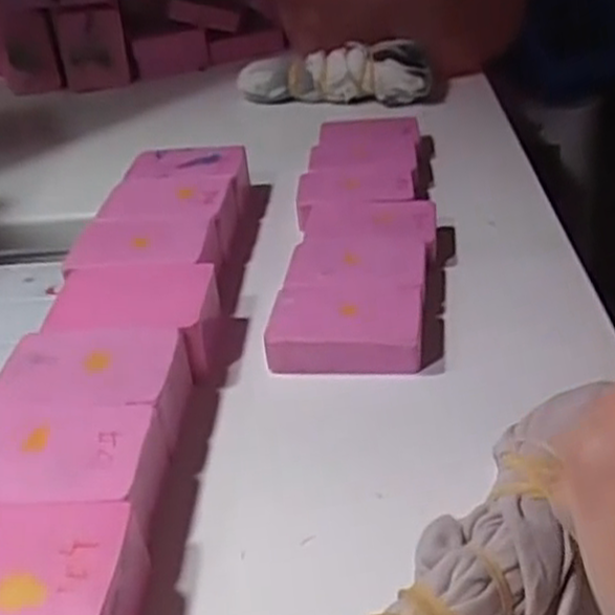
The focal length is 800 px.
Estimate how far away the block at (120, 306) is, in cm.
36.8
